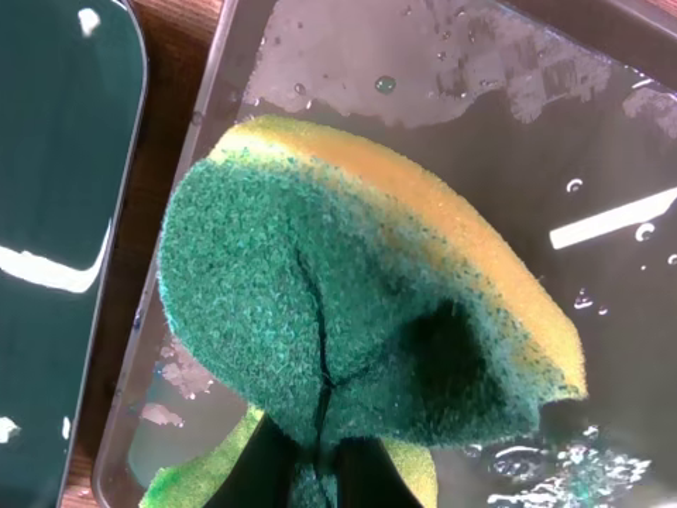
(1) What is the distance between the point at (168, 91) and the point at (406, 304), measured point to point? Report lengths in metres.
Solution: About 0.121 metres.
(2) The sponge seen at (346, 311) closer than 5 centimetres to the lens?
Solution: no
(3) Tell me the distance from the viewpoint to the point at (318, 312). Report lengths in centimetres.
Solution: That's 7.4 centimetres.
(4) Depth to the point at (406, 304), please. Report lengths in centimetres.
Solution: It's 7.2 centimetres away.
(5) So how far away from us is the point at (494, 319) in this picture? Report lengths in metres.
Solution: I'd say 0.071 metres.
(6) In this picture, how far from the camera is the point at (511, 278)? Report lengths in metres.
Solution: Somewhere near 0.075 metres.
